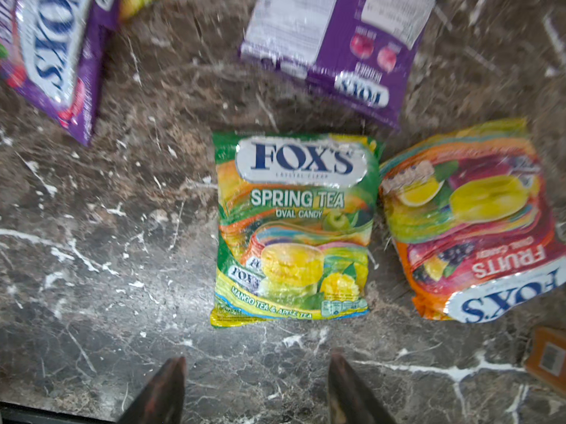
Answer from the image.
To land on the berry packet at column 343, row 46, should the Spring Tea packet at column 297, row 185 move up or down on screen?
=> up
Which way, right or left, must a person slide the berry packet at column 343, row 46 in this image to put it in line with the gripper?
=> left
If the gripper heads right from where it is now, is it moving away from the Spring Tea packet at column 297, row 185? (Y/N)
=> N.
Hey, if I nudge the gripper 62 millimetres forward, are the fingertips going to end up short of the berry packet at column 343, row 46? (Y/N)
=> Y.
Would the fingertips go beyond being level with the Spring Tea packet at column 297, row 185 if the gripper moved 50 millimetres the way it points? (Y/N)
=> N.
